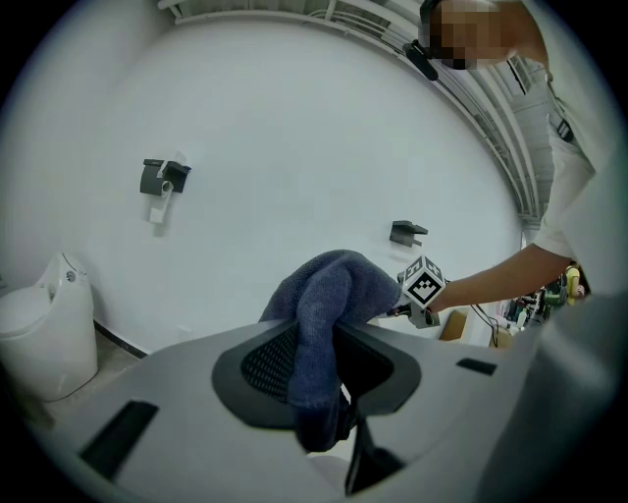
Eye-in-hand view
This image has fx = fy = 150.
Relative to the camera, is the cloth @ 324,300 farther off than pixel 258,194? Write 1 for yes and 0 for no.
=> 0
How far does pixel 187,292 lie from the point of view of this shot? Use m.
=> 0.51 m
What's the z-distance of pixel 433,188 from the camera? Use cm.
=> 73 cm
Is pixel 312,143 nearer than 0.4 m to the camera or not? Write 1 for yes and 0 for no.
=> 0
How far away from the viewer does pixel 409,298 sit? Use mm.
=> 248 mm
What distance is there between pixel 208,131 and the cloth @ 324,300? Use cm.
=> 78 cm
